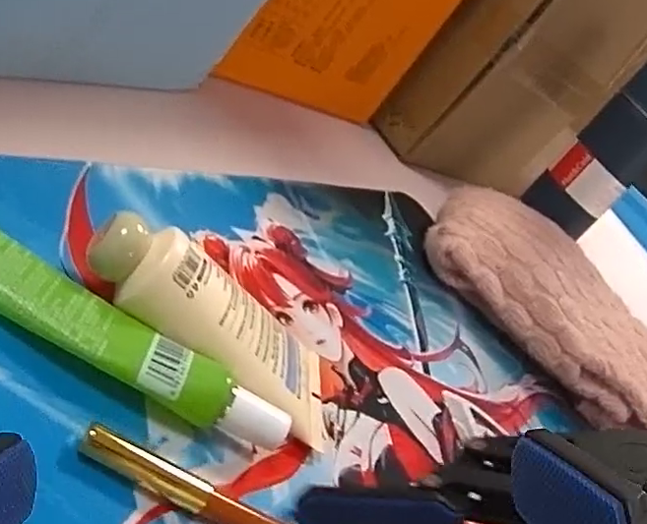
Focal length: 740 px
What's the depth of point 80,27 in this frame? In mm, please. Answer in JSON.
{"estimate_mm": 338}
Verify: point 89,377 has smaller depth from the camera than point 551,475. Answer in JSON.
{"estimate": false}
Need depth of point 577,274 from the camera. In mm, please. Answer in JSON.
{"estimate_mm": 529}
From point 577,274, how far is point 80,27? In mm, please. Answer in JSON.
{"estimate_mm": 385}
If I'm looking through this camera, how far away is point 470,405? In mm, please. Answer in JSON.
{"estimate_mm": 400}
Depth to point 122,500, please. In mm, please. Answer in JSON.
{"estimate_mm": 215}
